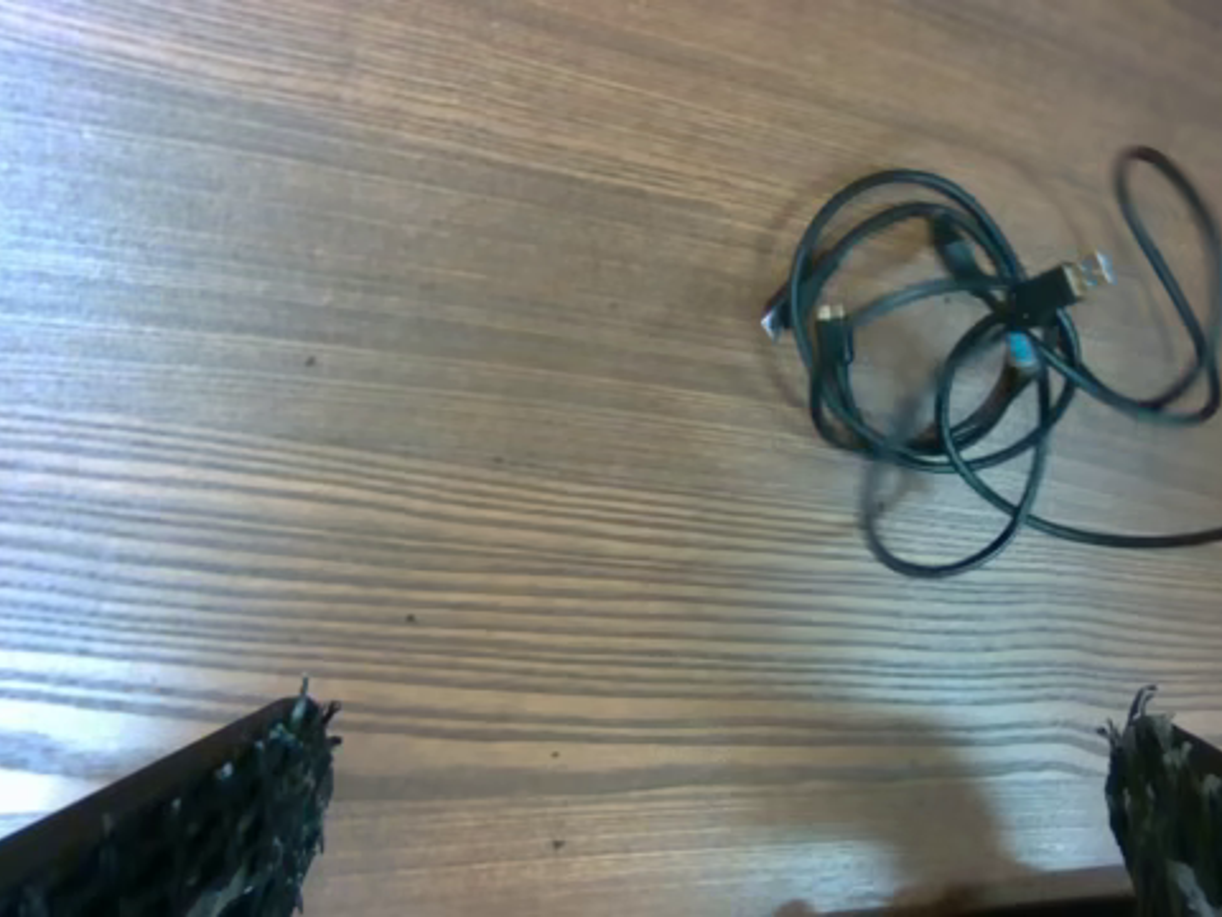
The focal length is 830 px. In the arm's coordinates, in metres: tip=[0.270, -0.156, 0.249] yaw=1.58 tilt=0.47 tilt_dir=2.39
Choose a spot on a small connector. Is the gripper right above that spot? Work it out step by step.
Small connector: at (1062, 284)
Going straight down, the gripper lands at: (521, 465)
Offset right in the picture ≈ 0.252 m
Offset up in the picture ≈ 0.083 m
Picture right, in the arm's axes = (cos(yaw), sin(yaw)) = (cos(1.58), sin(1.58)) = (-0.009, 1.000)
Picture up, in the arm's axes = (-sin(yaw), cos(yaw)) = (-1.000, -0.009)
Move = offset right · picture right + offset up · picture up = 0.252 · (-0.009, 1.000) + 0.083 · (-1.000, -0.009) = (-0.085, 0.251) m
Goal = tip + move = (0.270, -0.156) + (-0.085, 0.251) = (0.185, 0.095) m
Distance to move = √((-0.085)² + 0.251²) = 0.265 m
Lined up (within 0.02 m)? 0.265 ≥ 0.02, so no
